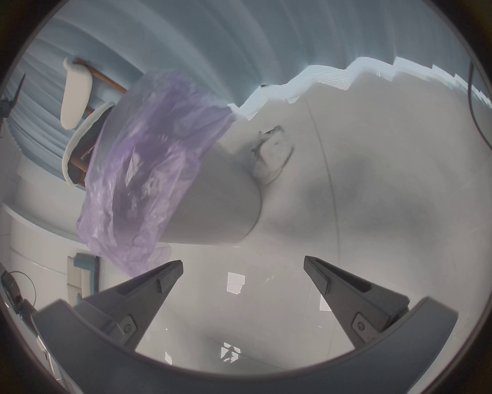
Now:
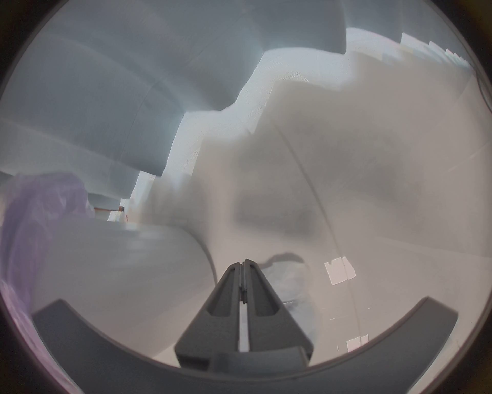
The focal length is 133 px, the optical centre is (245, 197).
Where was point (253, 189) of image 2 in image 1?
[287, 113]
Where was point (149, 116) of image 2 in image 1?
[247, 76]
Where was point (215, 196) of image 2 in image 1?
[268, 117]
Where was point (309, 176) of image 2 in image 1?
[313, 110]
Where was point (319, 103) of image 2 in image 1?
[328, 89]
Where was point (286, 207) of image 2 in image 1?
[300, 119]
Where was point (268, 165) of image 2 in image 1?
[297, 106]
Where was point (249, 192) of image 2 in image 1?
[286, 114]
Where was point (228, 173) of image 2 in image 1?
[278, 109]
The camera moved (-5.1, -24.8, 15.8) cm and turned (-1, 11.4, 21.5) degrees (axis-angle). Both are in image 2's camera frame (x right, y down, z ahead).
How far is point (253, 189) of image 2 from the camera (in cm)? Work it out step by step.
Same point in image 1: (287, 113)
Lens distortion: too large to triangulate
Estimated depth ≈ 17.6 cm
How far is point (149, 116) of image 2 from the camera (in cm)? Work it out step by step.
Same point in image 1: (247, 76)
Lens distortion: too large to triangulate
Estimated depth ≈ 17.8 cm
